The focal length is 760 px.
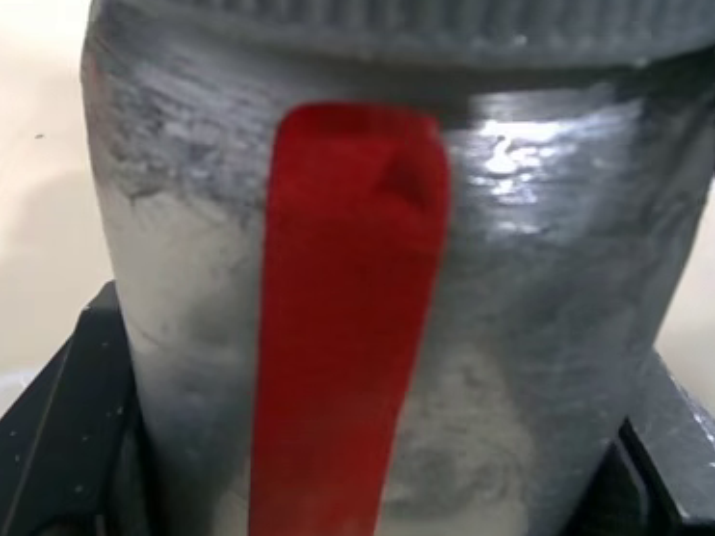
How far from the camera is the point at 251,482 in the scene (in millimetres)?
59

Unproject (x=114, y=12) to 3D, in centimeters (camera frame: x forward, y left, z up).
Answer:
(5.4, 1.8, 1.9)

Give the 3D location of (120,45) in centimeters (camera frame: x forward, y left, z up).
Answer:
(5.4, 1.8, 1.6)

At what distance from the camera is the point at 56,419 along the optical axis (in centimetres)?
6.2

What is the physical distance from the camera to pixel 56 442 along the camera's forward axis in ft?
0.20

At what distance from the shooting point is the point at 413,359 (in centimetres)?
5.4

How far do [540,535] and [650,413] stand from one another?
1.4 centimetres

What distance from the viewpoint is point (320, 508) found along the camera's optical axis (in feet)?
0.20

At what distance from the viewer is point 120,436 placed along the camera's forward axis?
0.06 metres

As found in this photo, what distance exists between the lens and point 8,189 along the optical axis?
1.076 ft

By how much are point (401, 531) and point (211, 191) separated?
3.1 cm

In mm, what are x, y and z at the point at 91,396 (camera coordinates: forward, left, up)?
(64, 23, -11)

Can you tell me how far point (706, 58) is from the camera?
0.193 ft

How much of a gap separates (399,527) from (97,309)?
0.117ft

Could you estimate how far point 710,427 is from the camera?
0.07 metres

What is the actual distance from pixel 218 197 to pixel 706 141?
1.48 inches
